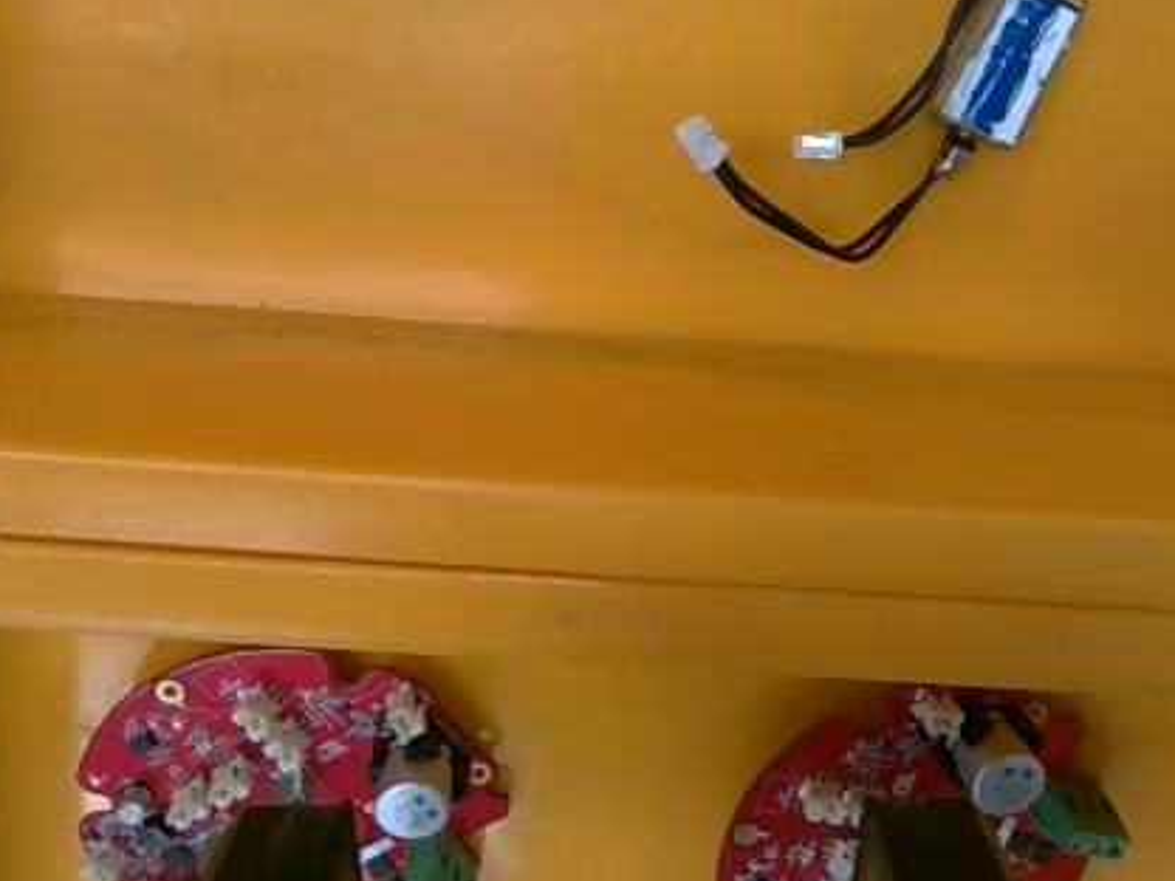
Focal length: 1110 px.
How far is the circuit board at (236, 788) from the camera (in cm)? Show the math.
Actual size ≈ 9.5 cm
Edge pixels: (80, 782), (506, 800)
Size in the image = √((506 − 80)² + (800 − 782)²) = 426 px
Depth = focal length × actual size / size in the image = 1110 × 9.5 / 426 = 24.8 cm
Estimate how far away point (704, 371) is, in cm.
21.9
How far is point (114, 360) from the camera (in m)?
0.201
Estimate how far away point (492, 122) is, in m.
0.218
